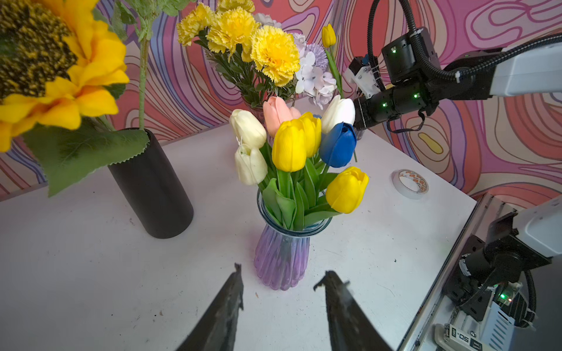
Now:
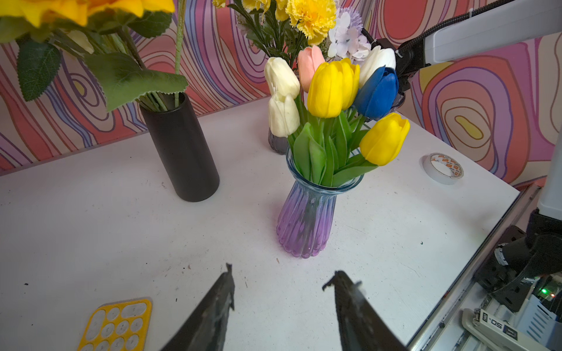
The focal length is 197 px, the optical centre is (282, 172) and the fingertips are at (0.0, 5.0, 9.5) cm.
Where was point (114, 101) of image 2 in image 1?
[57, 185]
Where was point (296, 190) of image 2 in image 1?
[270, 228]
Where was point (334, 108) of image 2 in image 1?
[297, 164]
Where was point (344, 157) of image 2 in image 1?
[313, 198]
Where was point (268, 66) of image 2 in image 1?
[233, 119]
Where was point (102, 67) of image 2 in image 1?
[44, 144]
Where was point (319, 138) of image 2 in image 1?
[287, 186]
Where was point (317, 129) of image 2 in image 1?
[285, 176]
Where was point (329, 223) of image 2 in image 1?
[305, 255]
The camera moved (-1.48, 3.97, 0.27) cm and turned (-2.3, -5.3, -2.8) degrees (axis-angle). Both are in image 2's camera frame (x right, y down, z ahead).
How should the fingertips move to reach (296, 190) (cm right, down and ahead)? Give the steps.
Match in image 1: (270, 228)
Lens distortion: small, but non-square pixels can throw off triangulation
Estimated depth: about 28.8 cm
Right of the camera = (x - centre x) * depth / focal length = (296 - 282) * 28.8 / 197 = 2.0 cm
Down from the camera = (y - centre y) * depth / focal length = (190 - 172) * 28.8 / 197 = 2.6 cm
Offset = (right, down, depth) - fingertips = (2.0, 2.6, 28.8) - (0.0, 5.0, 9.5) = (2.0, -2.4, 19.3) cm
Between the fingers? no
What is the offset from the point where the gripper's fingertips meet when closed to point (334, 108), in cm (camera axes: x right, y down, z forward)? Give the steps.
Match in image 1: (297, 164)
Lens distortion: small, but non-square pixels can throw off triangulation
Estimated depth: about 17.5 cm
Right of the camera: about 4.6 cm
Down from the camera: about -5.3 cm
Offset = (right, down, depth) - fingertips = (4.6, -5.3, 17.5) - (0.0, 5.0, 9.5) = (4.6, -10.3, 8.0) cm
Between the fingers? no
